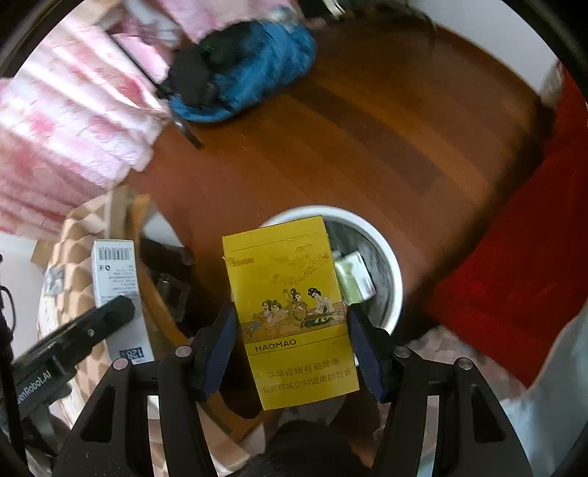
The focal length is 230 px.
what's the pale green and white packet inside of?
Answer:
the round white-rimmed bin
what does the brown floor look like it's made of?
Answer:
wood or wood-look boards
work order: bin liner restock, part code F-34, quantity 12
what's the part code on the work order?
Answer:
F-34
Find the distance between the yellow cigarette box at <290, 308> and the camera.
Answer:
The yellow cigarette box at <290, 308> is at a depth of 4.5 in.
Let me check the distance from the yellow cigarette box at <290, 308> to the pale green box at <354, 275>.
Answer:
Going straight from the yellow cigarette box at <290, 308> to the pale green box at <354, 275> covers 11.8 in.
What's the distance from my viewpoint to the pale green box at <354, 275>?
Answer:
The estimated depth of the pale green box at <354, 275> from the camera is 15.4 in.
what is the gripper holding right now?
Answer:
it's holding a yellow box with a picture of people on it.
